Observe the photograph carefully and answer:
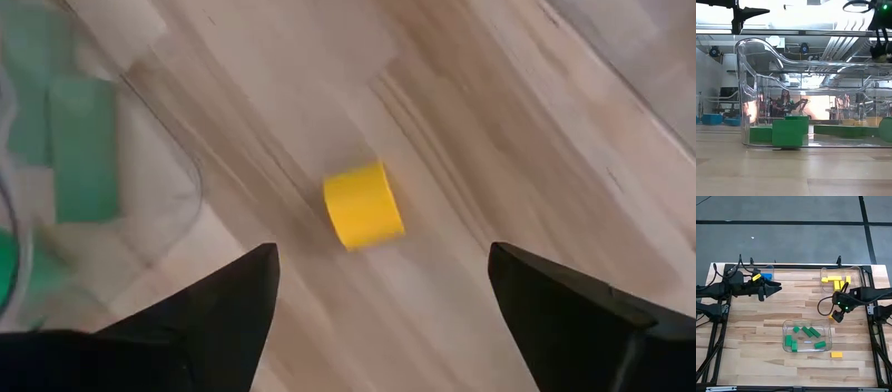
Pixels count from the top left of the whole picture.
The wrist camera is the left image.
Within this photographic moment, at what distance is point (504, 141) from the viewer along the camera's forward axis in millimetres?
172

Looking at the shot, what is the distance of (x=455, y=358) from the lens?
187 millimetres

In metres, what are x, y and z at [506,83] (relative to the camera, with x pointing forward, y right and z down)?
(0.168, 0.075, -0.053)

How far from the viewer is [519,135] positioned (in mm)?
170

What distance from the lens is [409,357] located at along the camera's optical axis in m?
0.191

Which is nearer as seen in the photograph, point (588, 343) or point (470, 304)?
point (588, 343)

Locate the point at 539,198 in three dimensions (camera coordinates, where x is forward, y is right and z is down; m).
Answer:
(0.172, 0.092, 0.001)

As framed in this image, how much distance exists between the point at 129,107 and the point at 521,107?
7.94 inches

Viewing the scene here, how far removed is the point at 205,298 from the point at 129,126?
167 mm

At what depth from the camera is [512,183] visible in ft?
0.568

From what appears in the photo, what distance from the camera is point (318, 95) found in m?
0.182

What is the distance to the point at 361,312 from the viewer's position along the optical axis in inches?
7.54

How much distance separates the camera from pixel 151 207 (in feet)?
0.661

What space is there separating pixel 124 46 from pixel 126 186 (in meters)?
0.075

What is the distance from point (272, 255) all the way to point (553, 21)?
6.39 inches

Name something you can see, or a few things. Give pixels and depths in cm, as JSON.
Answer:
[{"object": "small yellow block", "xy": [364, 206], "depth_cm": 16.5}]

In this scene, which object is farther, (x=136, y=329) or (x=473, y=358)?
(x=473, y=358)
